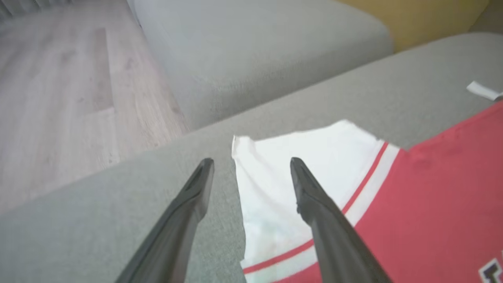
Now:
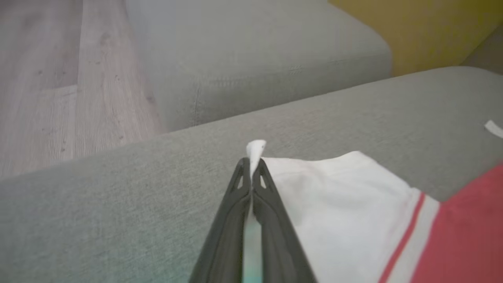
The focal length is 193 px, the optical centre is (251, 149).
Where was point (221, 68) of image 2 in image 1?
[231, 74]
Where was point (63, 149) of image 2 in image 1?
[110, 161]
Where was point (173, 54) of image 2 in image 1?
[192, 69]
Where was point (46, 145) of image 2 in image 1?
[97, 159]
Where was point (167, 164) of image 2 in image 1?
[201, 148]
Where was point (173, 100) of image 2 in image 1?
[197, 106]
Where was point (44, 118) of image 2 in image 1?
[92, 137]
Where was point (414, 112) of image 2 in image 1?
[399, 85]
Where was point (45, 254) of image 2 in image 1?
[133, 207]
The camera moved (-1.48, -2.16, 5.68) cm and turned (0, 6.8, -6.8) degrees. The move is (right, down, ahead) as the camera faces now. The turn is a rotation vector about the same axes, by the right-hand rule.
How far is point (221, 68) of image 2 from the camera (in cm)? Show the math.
Match in image 1: (231, 74)
Lens distortion: small
Corrected for the turn = (231, 74) rotated by (0, -6.8, 6.8) degrees = (217, 69)
Parallax in x = 217 − 221 = -4 px, too small to triangulate
Depth ≈ 29.5 cm
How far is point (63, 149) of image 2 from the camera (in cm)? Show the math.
Match in image 1: (110, 161)
Lens distortion: too large to triangulate
Depth ≈ 54.2 cm
